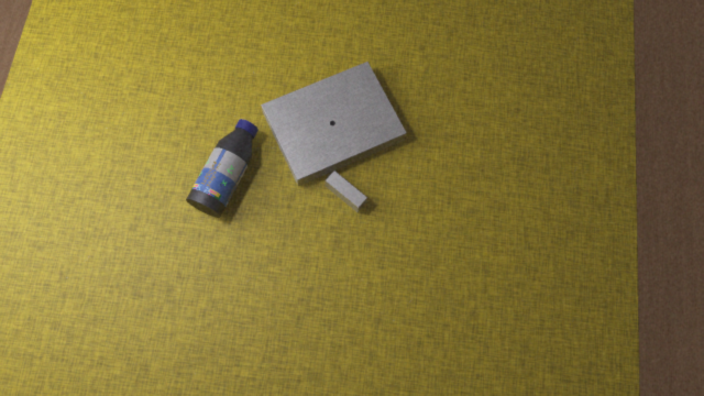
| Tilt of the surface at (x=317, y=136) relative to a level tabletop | 0 degrees |
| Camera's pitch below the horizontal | 72 degrees |
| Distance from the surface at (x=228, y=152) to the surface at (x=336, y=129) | 152 mm |
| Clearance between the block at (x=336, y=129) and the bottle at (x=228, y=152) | 19 mm |
